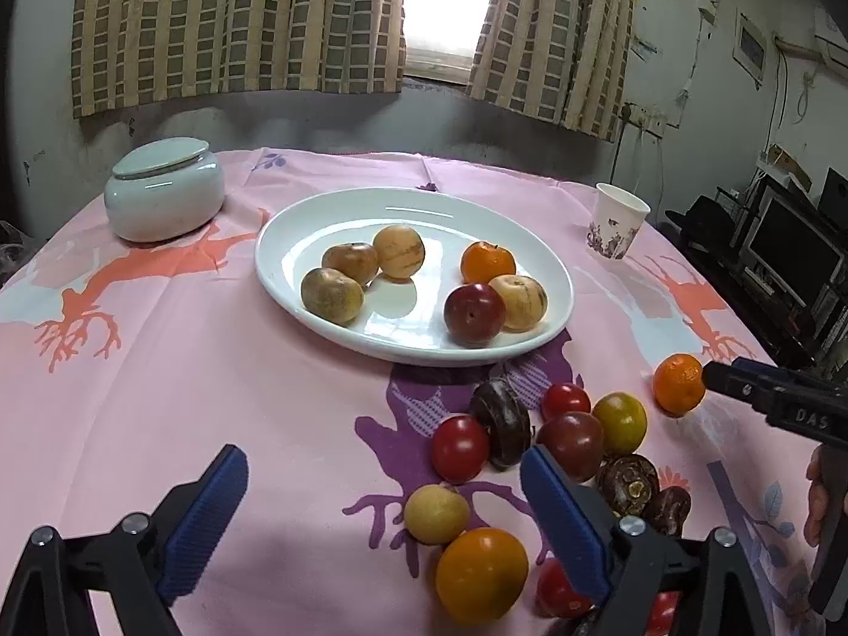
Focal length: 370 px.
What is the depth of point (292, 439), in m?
0.183
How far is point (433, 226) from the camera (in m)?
0.362
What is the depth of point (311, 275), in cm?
22.7
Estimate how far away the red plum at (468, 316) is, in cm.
23.5
